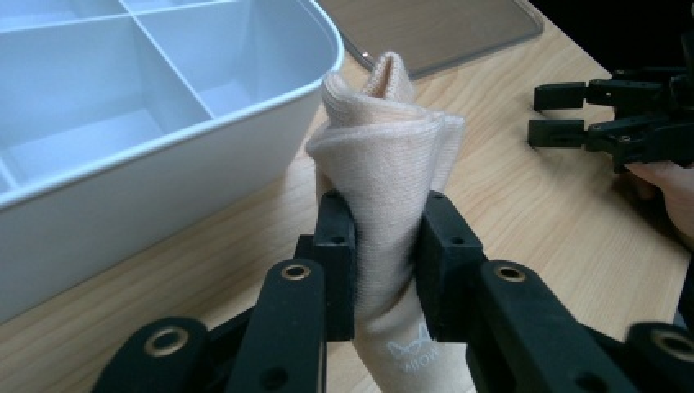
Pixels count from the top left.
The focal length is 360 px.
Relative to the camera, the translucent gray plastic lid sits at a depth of 33.1 centimetres.
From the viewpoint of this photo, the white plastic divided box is 17.8 centimetres away.
